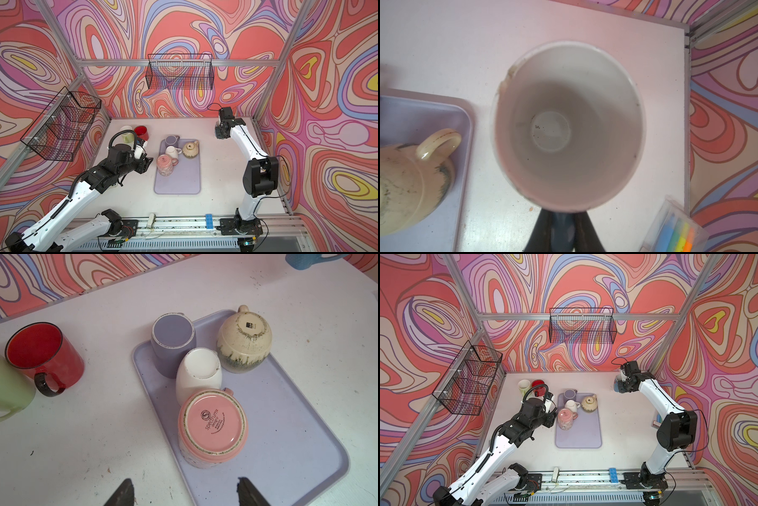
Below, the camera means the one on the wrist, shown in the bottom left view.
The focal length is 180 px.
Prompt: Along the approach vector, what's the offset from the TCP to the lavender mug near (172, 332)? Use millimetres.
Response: approximately 252 mm

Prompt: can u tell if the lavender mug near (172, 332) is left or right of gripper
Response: left

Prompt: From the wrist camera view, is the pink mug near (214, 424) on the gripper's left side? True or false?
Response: false

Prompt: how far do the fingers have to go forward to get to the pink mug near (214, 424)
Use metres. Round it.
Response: approximately 0.11 m

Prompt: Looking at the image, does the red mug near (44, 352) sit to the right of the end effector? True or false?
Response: false

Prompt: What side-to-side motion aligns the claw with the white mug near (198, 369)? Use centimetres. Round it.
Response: right by 2 cm

